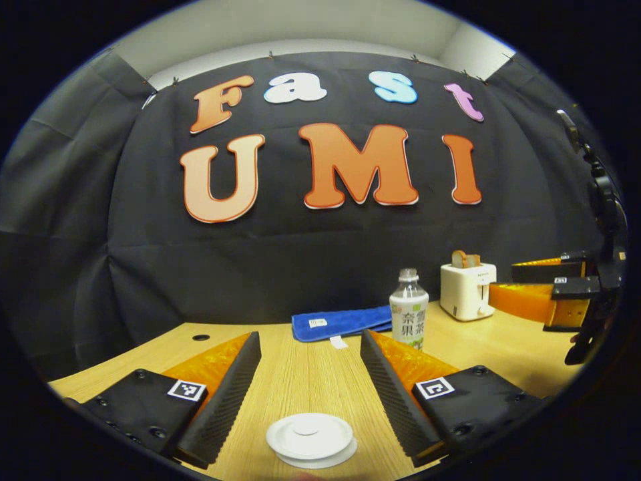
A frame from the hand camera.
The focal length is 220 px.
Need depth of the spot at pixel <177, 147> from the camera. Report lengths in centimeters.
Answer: 57.0 centimeters.
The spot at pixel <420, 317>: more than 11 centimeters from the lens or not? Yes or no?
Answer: Yes.
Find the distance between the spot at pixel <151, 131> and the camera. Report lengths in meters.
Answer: 0.536 meters.
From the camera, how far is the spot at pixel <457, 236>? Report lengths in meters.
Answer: 0.598 meters.
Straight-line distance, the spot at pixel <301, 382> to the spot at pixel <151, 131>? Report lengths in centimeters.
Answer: 103.8 centimeters.
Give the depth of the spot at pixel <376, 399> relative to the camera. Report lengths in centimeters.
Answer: 23.8 centimeters.
